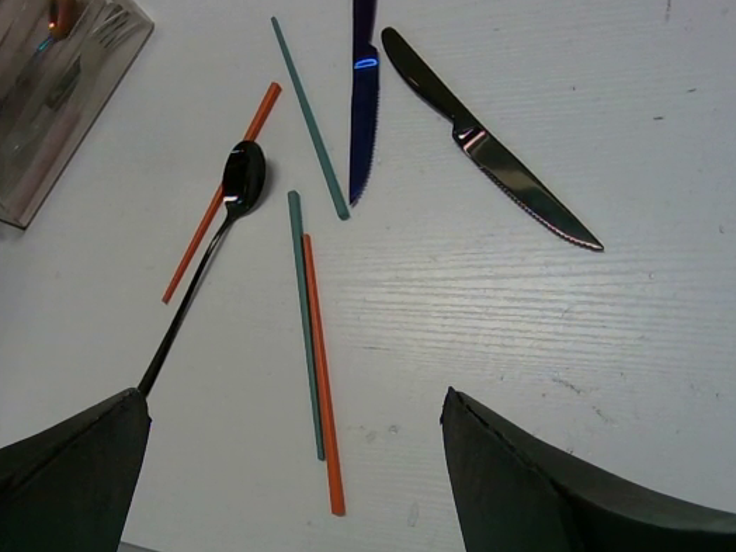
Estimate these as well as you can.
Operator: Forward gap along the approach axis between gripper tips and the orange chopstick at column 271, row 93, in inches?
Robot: 13
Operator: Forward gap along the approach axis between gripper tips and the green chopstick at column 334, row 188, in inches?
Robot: 9
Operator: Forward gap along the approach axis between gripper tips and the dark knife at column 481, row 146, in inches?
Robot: 9
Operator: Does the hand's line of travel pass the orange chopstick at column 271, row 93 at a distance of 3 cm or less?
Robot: No.
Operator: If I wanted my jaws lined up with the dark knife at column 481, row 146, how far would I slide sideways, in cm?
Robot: right by 11
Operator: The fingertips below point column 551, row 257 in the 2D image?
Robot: Yes.
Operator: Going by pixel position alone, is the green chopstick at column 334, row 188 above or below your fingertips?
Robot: Above.
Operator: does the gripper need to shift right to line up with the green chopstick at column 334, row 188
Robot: Yes.
